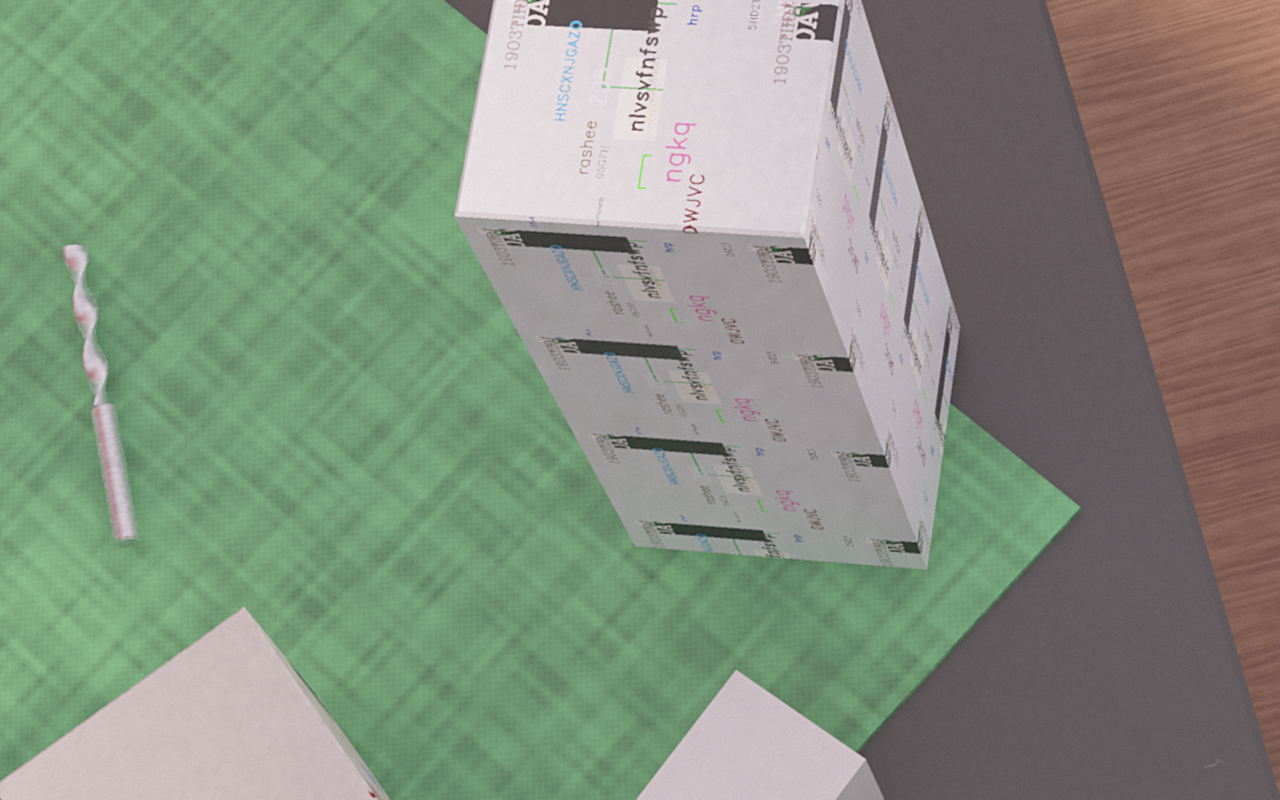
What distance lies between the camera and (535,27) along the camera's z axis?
859 mm

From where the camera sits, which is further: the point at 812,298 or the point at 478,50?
the point at 478,50

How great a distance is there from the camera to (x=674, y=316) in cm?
87.9

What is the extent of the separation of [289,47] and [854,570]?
0.213m

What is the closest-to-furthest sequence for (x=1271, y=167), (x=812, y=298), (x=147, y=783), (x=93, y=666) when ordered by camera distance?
(x=812, y=298) → (x=147, y=783) → (x=93, y=666) → (x=1271, y=167)

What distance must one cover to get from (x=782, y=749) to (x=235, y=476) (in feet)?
0.572

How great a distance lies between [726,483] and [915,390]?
4.9cm

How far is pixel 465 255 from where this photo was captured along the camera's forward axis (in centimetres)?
106.1

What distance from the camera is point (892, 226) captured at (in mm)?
926

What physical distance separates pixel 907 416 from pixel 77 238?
0.244m

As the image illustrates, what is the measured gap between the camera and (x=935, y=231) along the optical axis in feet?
3.415

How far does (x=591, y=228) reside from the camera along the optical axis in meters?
0.842

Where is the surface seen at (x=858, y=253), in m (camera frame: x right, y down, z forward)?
(0.046, -0.031, 0.888)

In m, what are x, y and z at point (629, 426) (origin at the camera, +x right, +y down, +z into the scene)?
(-0.002, 0.006, 0.944)

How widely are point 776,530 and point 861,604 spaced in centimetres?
2.9

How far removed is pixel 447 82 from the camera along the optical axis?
1.081 metres

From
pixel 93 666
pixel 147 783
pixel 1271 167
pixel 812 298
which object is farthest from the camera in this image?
pixel 1271 167

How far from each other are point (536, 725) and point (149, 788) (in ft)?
0.349

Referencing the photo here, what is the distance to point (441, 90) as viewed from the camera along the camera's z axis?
3.544ft

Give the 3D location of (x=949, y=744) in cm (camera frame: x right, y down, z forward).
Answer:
(7.3, 8.1, 99.0)

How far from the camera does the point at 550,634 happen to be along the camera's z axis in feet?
3.338

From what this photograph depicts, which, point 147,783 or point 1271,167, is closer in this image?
point 147,783
